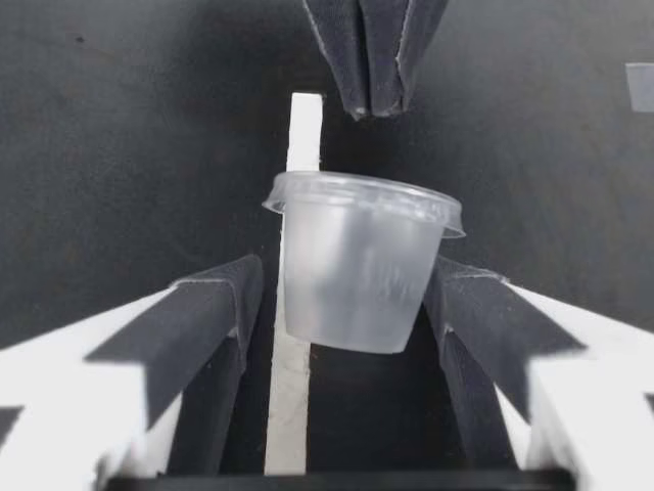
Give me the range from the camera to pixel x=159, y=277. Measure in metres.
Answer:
0.155
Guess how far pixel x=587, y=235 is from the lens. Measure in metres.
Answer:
0.169
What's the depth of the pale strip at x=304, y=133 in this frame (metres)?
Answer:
0.172
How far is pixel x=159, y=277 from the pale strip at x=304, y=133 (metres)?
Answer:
0.052
